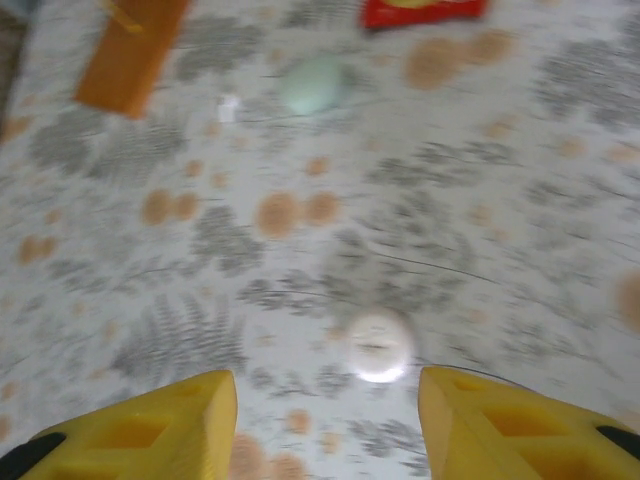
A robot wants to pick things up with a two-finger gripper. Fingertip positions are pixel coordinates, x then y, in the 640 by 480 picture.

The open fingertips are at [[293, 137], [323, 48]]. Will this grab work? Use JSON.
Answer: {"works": true}

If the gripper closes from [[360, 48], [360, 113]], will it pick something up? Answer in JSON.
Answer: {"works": false, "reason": "slips"}

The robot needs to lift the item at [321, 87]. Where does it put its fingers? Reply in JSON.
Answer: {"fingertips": [[278, 102], [362, 84]]}

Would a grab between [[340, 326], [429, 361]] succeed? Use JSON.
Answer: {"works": true}

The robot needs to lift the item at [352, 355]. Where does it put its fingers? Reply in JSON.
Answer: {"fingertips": [[379, 294], [387, 396]]}

